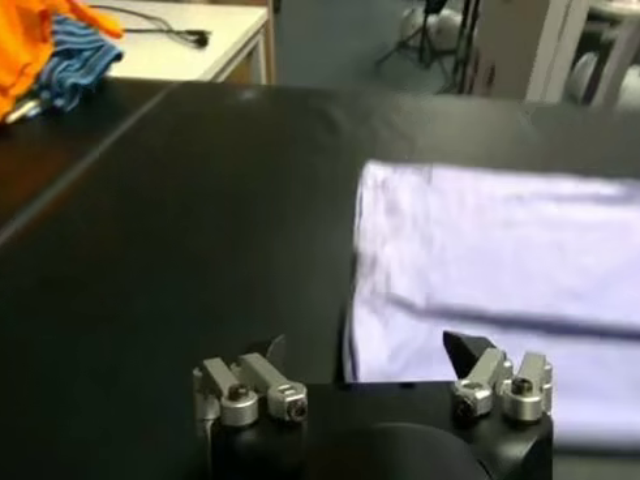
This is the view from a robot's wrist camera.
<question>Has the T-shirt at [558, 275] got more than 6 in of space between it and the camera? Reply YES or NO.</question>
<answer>YES.</answer>
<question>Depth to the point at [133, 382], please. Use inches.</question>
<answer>11.0 in.</answer>
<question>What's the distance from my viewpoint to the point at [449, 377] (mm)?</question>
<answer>267 mm.</answer>
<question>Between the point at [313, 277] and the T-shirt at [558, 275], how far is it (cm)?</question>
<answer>20.1 cm.</answer>
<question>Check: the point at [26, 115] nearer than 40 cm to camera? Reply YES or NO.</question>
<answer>NO.</answer>
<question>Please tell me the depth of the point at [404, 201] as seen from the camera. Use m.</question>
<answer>0.420 m.</answer>
